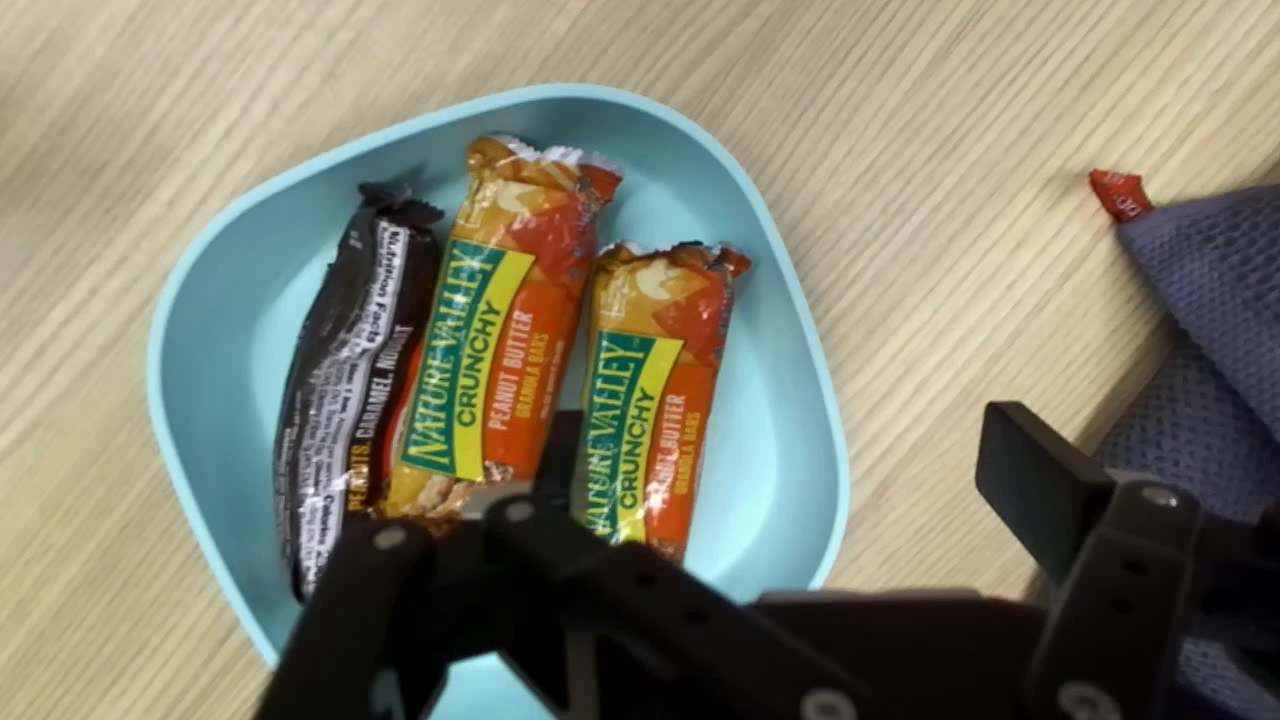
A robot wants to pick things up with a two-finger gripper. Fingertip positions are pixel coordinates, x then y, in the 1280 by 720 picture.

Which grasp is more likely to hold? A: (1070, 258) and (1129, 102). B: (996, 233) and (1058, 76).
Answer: A

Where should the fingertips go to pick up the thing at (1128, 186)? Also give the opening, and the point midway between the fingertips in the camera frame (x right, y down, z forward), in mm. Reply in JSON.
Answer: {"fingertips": [[1091, 222], [1122, 142]], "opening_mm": 27, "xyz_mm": [151, -56, 240]}

